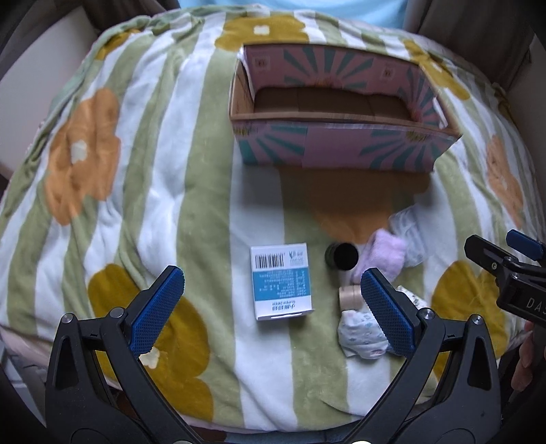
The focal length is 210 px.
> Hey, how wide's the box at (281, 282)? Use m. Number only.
0.062
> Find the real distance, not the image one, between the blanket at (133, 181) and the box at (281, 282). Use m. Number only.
0.283
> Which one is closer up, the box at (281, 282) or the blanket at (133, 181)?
box
